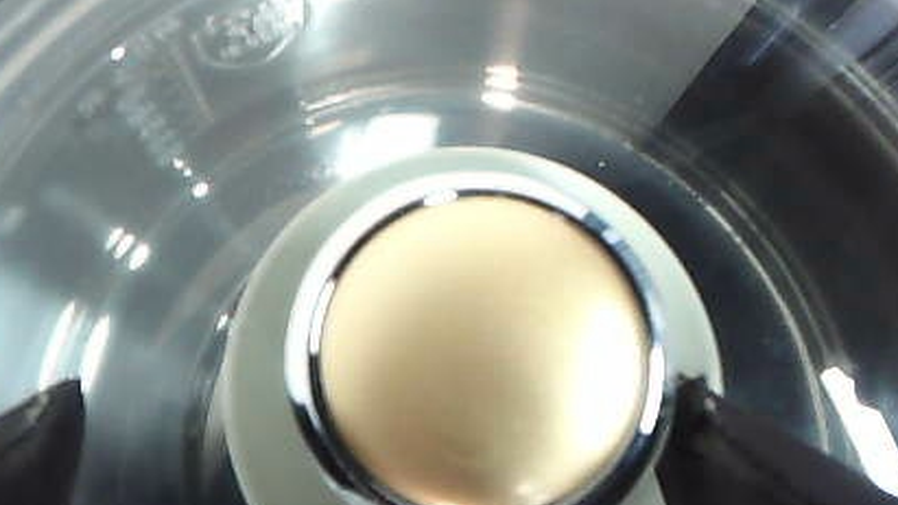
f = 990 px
Operator: Horizontal and vertical move so the jaws point at the lid at (759, 149)?
A. right by 8.8 centimetres / up by 0.5 centimetres
B. left by 8.8 centimetres / up by 0.5 centimetres
Robot: A. right by 8.8 centimetres / up by 0.5 centimetres
Operator: distance camera the lid at (759, 149)
A. 40.5 centimetres
B. 22.5 centimetres
C. 72.8 centimetres
Robot: B. 22.5 centimetres
